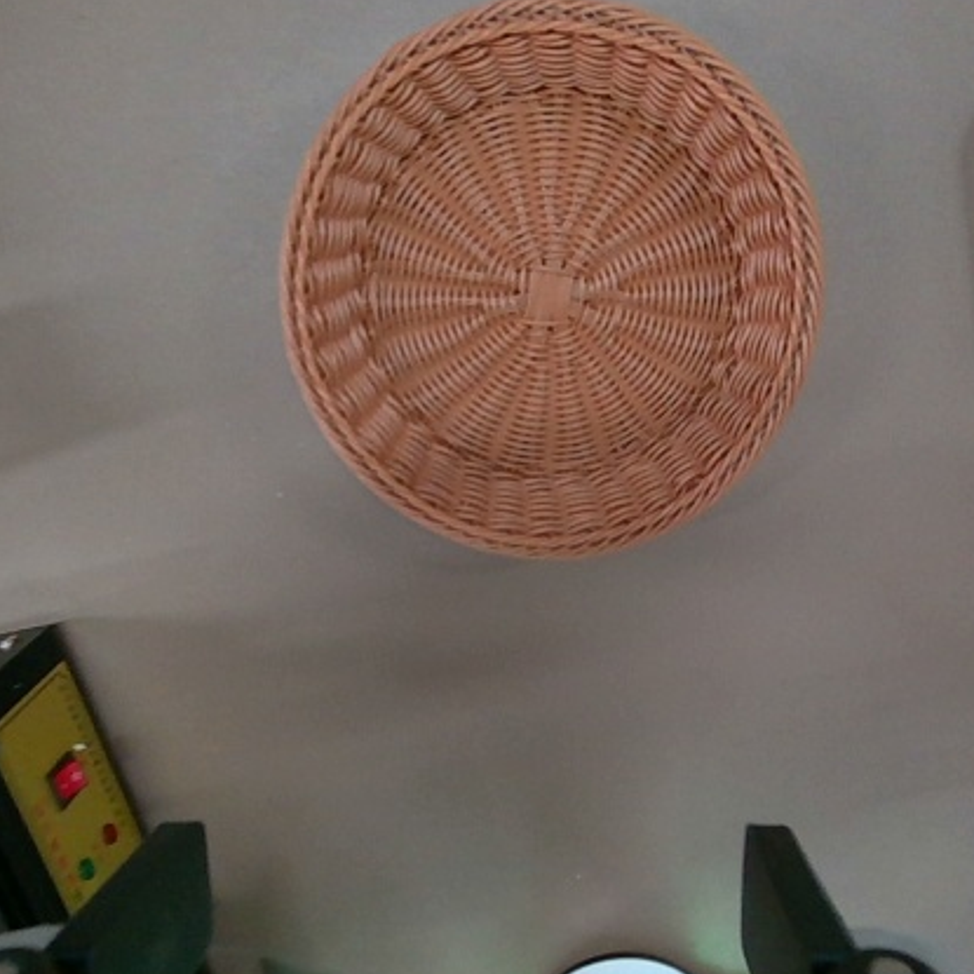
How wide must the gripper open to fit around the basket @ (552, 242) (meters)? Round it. Probably around 0.29 m.
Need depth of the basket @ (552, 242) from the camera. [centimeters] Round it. Depth: 52 cm.
